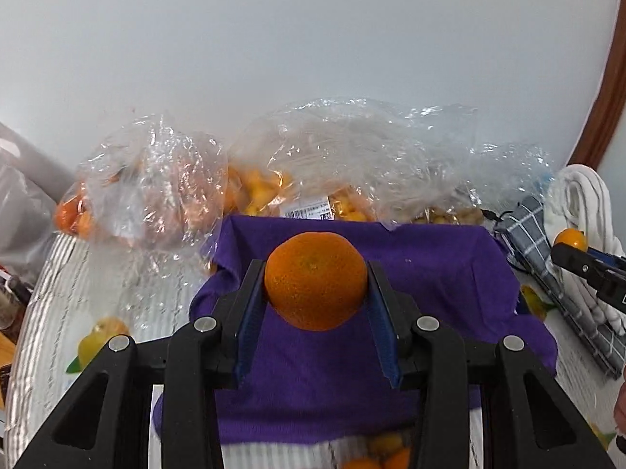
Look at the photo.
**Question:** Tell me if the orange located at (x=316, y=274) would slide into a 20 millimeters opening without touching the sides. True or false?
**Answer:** false

